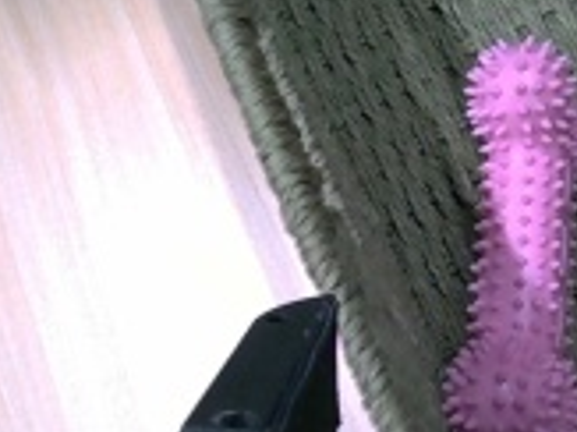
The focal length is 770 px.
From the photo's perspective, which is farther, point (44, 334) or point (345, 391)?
point (44, 334)

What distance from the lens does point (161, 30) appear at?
0.34 metres

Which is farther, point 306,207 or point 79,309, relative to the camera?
point 79,309

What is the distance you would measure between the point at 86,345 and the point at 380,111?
142mm

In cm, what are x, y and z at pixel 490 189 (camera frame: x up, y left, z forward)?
(0.8, -5.8, 21.6)

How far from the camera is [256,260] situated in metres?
0.29

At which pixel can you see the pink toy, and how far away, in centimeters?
(522, 288), 20.1 centimeters

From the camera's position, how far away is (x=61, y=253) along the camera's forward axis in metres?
0.33

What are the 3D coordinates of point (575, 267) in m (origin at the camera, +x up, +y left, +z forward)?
(-0.016, -0.093, 0.240)

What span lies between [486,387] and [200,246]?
0.14 meters

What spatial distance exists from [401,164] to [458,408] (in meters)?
0.10

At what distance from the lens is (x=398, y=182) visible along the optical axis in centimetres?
27.3

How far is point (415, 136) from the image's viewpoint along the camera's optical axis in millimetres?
277

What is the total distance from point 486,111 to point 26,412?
209mm

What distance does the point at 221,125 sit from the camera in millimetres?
316

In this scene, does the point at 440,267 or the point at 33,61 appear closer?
the point at 440,267

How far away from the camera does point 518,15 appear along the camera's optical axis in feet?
0.91

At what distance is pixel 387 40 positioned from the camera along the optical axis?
0.30 m
